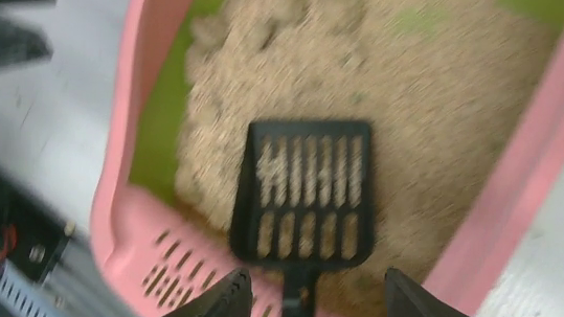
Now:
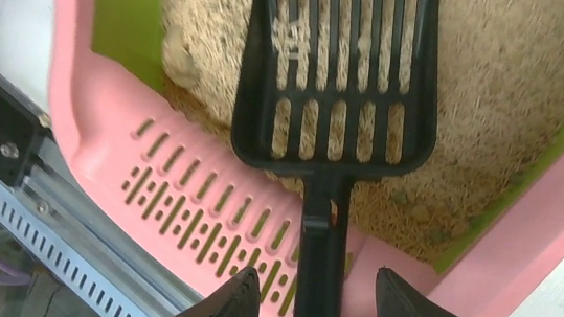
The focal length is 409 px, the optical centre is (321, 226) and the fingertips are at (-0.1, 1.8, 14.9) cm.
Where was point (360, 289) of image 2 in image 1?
out of view
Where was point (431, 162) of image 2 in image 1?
[379, 256]
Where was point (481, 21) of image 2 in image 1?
[407, 156]
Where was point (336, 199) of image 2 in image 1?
[307, 286]
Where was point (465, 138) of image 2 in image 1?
[402, 237]
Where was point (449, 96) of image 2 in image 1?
[388, 208]
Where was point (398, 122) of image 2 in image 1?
[352, 227]
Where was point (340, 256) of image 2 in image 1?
out of view
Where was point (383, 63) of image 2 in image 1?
[339, 186]
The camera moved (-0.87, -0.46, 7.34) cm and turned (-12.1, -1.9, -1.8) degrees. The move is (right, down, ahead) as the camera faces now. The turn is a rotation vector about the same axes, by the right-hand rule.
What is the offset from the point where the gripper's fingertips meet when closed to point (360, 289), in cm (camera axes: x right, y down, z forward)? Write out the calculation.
Same point in image 1: out of view, so can't triangulate
Estimated depth ≈ 19.7 cm
Right of the camera = (x - centre x) × depth / focal length = (360 - 321) × 19.7 / 409 = 1.9 cm
Down from the camera = (y - centre y) × depth / focal length = (289 - 226) × 19.7 / 409 = 3.0 cm
Offset = (right, down, depth) - fingertips = (1.9, 3.0, 19.7) - (-0.1, 1.8, 14.9) = (2.0, 1.2, 4.8) cm
Would the fingertips close on that exact spot? no
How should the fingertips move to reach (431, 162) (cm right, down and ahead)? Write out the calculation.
Same point in image 1: (379, 256)
Lens distortion: small
Without the rotation = (379, 256) rotated by (12.1, 1.9, 1.8) degrees = (394, 171)
Parallax in x = 394 - 431 = -37 px
Pixels from centre = 394 - 321 = 73 px
Depth = (focal length × move right - pixels from centre × move ahead) / parallax = (409 × (-0.87) - 73 × 7.34) / (-37) = (-355.83 - 535.82) / (-37) = -891.65 / (-37) = 24.1 cm
Right of the camera = (x - centre x) × depth / focal length = (431 - 321) × 24.1 / 409 = 6.5 cm
Down from the camera = (y - centre y) × depth / focal length = (162 - 226) × 24.1 / 409 = -3.8 cm
Offset = (right, down, depth) - fingertips = (6.5, -3.8, 24.1) - (-0.1, 1.8, 14.9) = (6.6, -5.6, 9.2) cm
Would the fingertips close on that exact spot? no
